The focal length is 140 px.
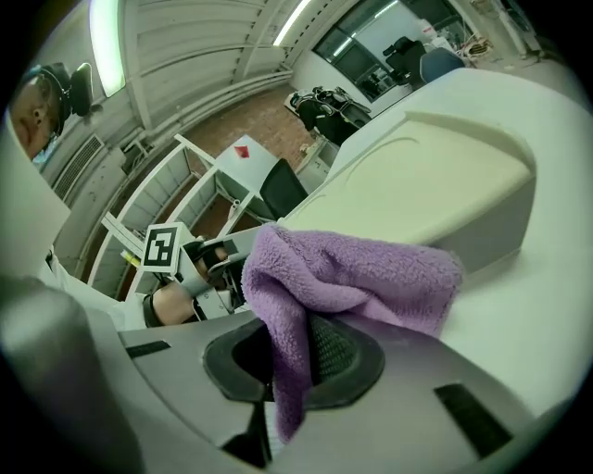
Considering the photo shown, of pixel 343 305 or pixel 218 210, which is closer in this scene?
pixel 343 305

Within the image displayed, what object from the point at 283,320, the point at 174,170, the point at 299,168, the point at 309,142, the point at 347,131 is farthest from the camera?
the point at 309,142

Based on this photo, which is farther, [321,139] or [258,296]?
[321,139]

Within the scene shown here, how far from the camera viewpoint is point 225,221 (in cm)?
174.8

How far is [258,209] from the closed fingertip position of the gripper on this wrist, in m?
1.81

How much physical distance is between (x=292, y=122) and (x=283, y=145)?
0.84 m

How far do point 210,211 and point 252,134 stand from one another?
5.199 ft

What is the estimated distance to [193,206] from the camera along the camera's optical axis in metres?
1.24

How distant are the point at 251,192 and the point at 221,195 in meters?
0.77

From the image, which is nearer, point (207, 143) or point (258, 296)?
point (258, 296)

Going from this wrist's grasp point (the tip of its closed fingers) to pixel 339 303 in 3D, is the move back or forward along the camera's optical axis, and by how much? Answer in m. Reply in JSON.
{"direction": "back", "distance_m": 0.027}

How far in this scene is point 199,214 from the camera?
1558 millimetres

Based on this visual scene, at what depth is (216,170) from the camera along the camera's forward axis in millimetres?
1116

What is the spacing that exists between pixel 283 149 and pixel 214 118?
1.40 m

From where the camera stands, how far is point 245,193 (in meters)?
1.38

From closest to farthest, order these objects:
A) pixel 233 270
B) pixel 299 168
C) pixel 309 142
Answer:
pixel 233 270 → pixel 299 168 → pixel 309 142

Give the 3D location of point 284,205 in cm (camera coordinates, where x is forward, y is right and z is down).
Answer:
(99.4, -9.9, -23.4)

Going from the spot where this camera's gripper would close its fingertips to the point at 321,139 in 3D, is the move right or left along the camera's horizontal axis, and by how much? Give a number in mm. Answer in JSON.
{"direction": "right", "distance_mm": 377}

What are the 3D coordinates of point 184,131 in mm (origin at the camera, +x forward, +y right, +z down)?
(1496, -1770, -1659)

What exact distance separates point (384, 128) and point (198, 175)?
206.8cm

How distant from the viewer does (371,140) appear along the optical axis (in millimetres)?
378

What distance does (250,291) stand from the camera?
0.08 metres

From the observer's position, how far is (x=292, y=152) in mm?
2465

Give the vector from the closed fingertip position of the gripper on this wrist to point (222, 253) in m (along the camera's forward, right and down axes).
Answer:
(0.064, -0.092, -0.033)

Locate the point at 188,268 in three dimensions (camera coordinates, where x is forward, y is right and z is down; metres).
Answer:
(0.148, -0.139, 0.038)

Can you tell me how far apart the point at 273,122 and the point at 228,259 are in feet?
10.68

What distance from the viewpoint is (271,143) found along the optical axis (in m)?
2.25
